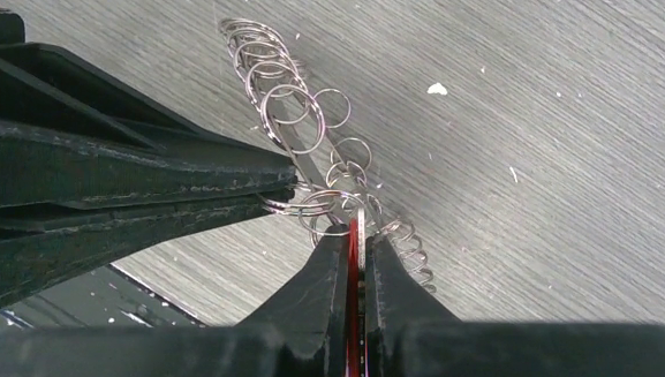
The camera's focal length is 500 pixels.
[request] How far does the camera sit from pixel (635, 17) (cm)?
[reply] 25.8 centimetres.
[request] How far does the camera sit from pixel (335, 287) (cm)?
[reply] 9.8 centimetres.
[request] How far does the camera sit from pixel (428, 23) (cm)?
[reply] 26.9 centimetres.
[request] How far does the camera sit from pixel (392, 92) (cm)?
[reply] 27.6 centimetres.
